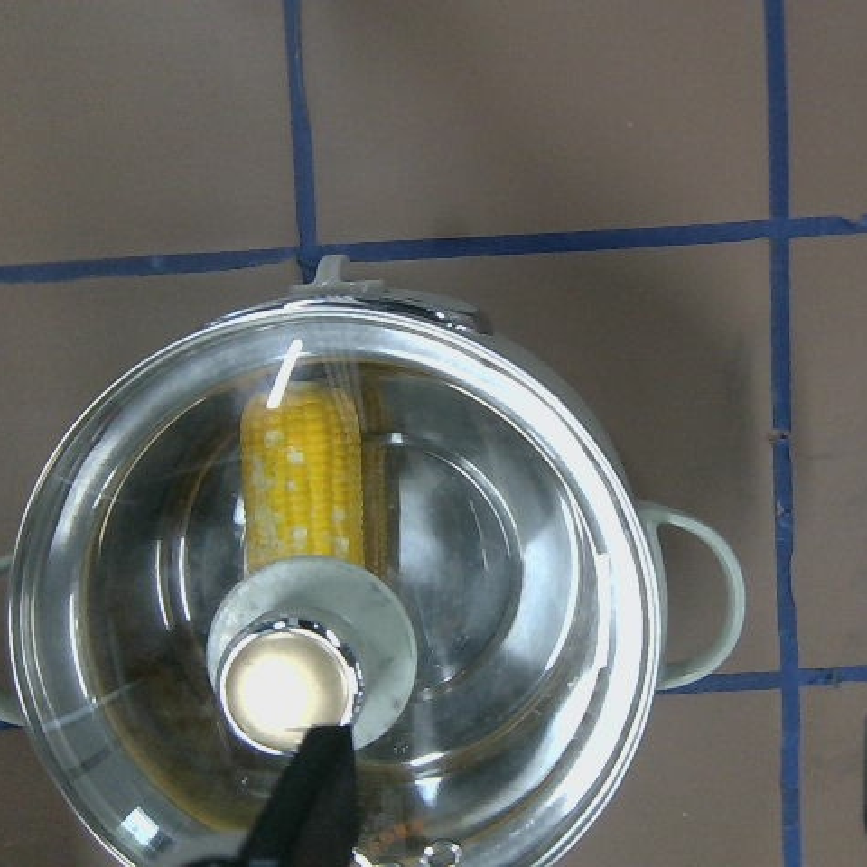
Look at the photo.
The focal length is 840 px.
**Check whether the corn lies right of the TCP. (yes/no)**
No.

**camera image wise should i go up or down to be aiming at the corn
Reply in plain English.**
Move up in the image.

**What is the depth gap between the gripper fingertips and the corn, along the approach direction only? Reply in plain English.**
Still 190 mm.

